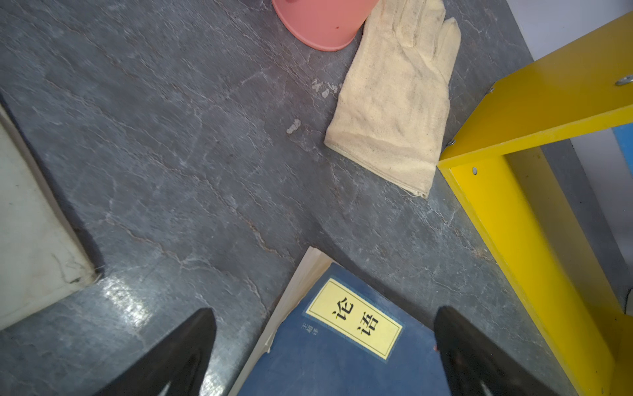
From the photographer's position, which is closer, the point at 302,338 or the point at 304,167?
the point at 302,338

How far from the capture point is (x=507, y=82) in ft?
1.025

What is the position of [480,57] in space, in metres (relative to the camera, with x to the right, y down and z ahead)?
(0.242, -0.194, 0.335)

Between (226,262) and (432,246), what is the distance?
0.708ft

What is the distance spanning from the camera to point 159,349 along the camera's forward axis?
0.226ft

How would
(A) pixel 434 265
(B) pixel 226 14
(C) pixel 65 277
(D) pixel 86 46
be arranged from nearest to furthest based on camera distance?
1. (C) pixel 65 277
2. (D) pixel 86 46
3. (B) pixel 226 14
4. (A) pixel 434 265

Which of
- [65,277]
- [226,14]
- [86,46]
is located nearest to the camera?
[65,277]

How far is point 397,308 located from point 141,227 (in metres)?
0.209

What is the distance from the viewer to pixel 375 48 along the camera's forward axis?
240mm

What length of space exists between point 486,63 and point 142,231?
1.547 ft

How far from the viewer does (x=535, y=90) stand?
0.240 m

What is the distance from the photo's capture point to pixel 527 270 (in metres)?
0.306

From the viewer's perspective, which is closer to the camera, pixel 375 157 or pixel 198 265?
pixel 198 265

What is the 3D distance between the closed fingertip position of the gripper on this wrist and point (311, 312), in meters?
0.081

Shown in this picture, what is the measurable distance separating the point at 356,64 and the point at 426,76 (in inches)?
3.77

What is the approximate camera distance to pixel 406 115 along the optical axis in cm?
25.0

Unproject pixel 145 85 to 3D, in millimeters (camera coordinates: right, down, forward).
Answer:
(-124, -72, 157)

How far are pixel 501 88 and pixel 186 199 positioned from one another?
405 mm

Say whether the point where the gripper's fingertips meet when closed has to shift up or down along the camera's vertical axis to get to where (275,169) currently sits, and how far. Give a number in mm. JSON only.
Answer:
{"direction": "up", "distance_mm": 71}

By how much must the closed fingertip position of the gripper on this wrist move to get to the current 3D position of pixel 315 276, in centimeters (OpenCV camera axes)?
(-0.3, 0.4, 6.6)

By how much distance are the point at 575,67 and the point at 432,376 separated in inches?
12.42

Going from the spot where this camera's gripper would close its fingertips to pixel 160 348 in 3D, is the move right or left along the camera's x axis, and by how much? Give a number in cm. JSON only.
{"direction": "left", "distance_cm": 4.9}

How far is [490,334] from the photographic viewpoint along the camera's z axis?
278mm

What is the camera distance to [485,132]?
0.243m

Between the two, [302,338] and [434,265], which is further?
[434,265]

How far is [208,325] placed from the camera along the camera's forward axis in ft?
0.298

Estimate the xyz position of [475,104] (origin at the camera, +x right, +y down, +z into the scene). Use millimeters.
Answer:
(221, -120, 316)
